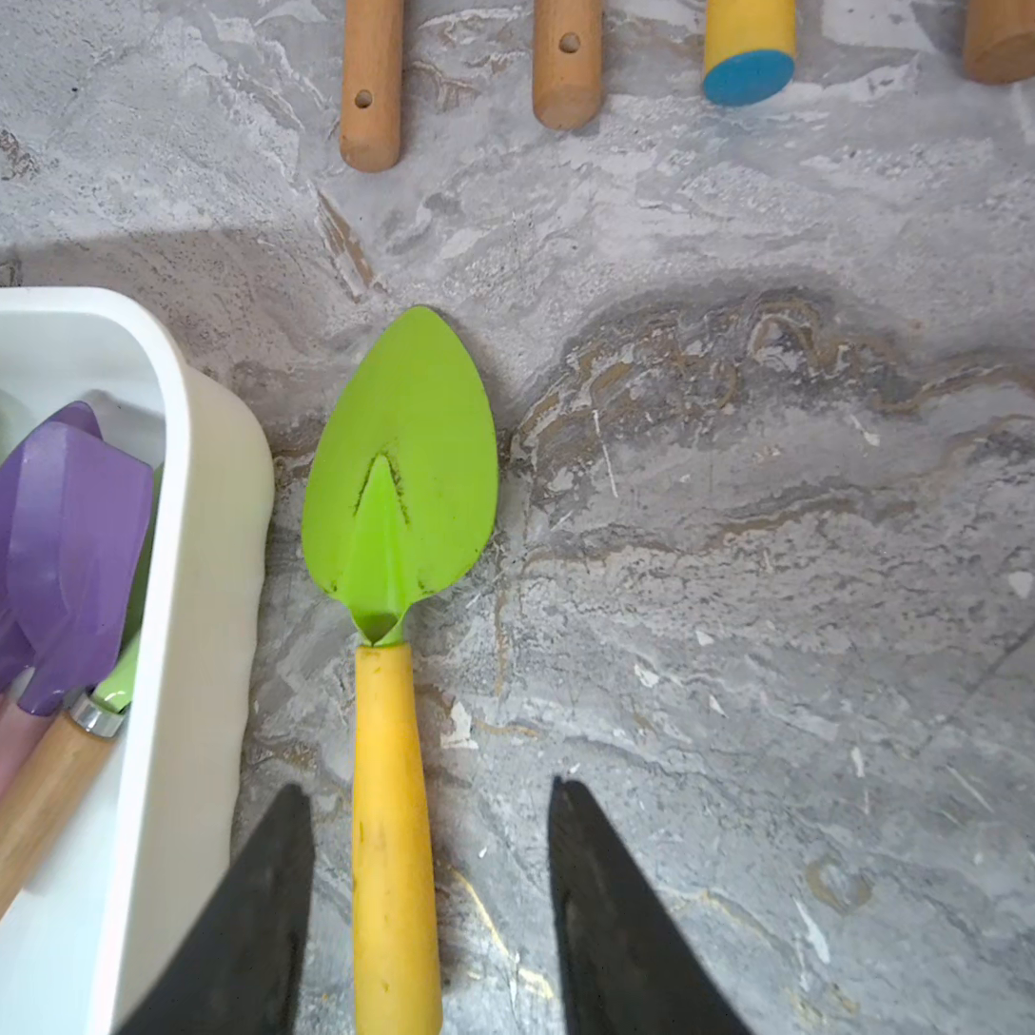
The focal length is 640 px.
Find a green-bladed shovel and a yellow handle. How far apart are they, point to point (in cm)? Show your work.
Green-bladed shovel: at (400, 501), depth: about 19.8 cm
Yellow handle: at (394, 870), depth: about 17.7 cm
Offset in the image plane: about 9.4 cm
Depth offset = 19.8 - 17.7 = 2.1 cm
Straight-line distance = sqrt(offset in the image plane^2 + depth offset^2) = sqrt(9.4^2 + 2.1^2) = 9.6 cm
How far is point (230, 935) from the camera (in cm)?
6.6
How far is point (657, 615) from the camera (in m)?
0.190
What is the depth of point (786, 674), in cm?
17.6
